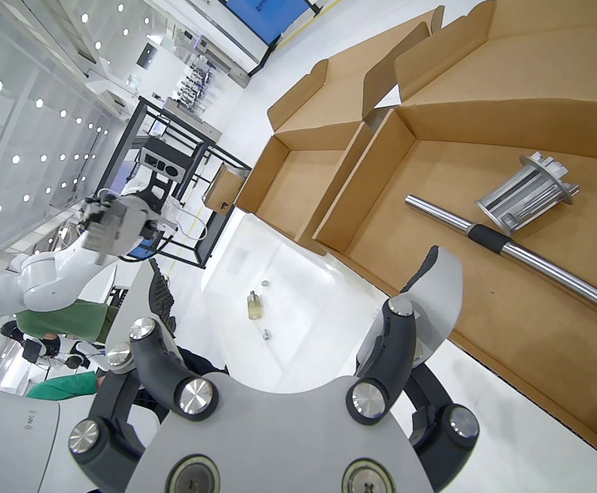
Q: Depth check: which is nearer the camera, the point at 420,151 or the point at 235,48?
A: The point at 420,151
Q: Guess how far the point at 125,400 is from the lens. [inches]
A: 2.9 inches
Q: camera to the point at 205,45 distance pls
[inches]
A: 139.6 inches
